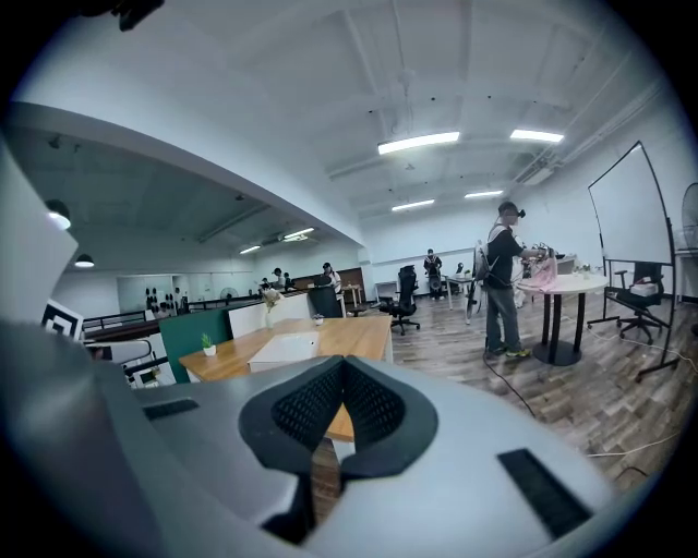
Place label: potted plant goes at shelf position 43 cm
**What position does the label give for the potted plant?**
The label gives 43 cm for the potted plant.

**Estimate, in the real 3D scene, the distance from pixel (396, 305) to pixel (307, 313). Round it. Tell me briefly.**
Straight line: 5 ft.

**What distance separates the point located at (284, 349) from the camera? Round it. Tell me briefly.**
It's roughly 2 ft from the lens.

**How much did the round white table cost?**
Can't tell from the photo.

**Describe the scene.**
A fisheye view from a gripper with black textured fingers shows a large room with white walls, a wood-look floor and ceiling lights. A person wearing a headset and a backpack-like harness stands at a round white table, and a wooden desk with a small potted plant is in front of the gripper. Other people, office chairs and a whiteboard on a stand are also in the room.

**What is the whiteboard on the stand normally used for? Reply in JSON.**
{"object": "whiteboard", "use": "writing and drawing with erasable markers"}

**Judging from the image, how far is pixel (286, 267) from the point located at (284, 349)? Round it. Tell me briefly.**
It's about 19 ft.

